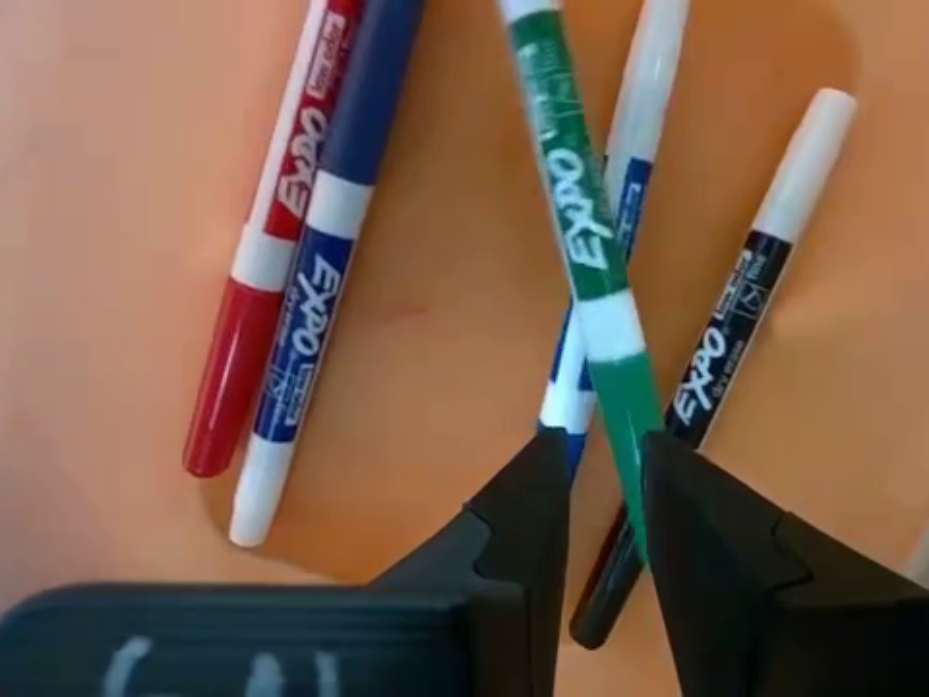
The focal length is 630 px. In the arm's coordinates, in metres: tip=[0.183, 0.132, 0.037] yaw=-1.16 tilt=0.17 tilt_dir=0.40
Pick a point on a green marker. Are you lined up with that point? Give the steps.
Green marker: pixel (583, 273)
Where the gripper would land: (604, 415)
Gap right in the picture ≈ -0.006 m
Gap up in the picture ≈ 0.033 m
Picture right, in the arm's axes = (cos(yaw), sin(yaw)) = (cos(-1.16), sin(-1.16)) = (0.399, -0.917)
Picture up, in the arm's axes = (-sin(yaw), cos(yaw)) = (0.917, 0.399)
Move = gap right × picture right + gap up × picture up = -0.006 × (0.399, -0.917) + 0.033 × (0.917, 0.399) = (0.028, 0.019) m
Goal = tip + move = (0.183, 0.132) + (0.028, 0.019) = (0.211, 0.151) m
Length of the move = √(0.028² + 0.019²) = 0.034 m
Lined up (within 0.02 m)? 0.034 ≥ 0.02, so no
